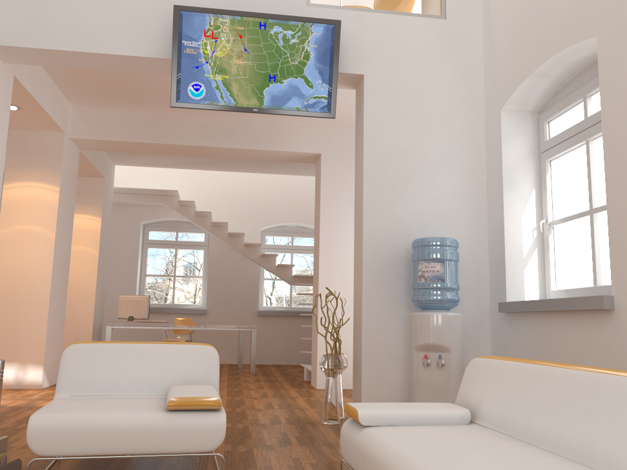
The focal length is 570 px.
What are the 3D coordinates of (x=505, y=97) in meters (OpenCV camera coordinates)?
(1.61, -1.15, 4.81)

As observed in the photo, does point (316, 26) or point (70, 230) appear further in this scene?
point (70, 230)

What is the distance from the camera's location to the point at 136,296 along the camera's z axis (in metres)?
8.92

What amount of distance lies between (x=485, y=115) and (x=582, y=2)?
58.3 inches

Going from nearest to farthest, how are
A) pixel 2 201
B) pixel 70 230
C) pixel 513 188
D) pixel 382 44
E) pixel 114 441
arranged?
pixel 114 441
pixel 513 188
pixel 382 44
pixel 2 201
pixel 70 230

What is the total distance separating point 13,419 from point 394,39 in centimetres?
452

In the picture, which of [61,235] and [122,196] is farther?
[122,196]

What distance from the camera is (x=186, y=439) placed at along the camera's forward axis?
2768mm

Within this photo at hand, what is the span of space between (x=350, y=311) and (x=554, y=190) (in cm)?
322

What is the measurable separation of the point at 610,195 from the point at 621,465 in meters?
2.11

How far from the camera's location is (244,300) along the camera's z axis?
10958 millimetres

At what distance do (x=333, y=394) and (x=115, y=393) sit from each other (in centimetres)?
193

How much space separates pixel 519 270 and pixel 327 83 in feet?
7.34

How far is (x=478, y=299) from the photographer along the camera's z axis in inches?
194

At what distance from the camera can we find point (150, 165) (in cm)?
975

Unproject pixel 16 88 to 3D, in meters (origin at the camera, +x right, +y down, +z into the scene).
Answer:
(-2.90, -1.43, 5.56)

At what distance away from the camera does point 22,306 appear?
256 inches

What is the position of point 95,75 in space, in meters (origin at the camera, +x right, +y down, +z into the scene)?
(-2.36, -1.73, 6.16)

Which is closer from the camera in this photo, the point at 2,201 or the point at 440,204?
the point at 440,204

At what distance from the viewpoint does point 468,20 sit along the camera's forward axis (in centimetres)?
531

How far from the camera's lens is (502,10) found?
492 centimetres

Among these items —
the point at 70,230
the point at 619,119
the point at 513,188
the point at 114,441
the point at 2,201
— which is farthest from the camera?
the point at 70,230

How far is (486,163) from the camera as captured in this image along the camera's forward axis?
5.12 meters
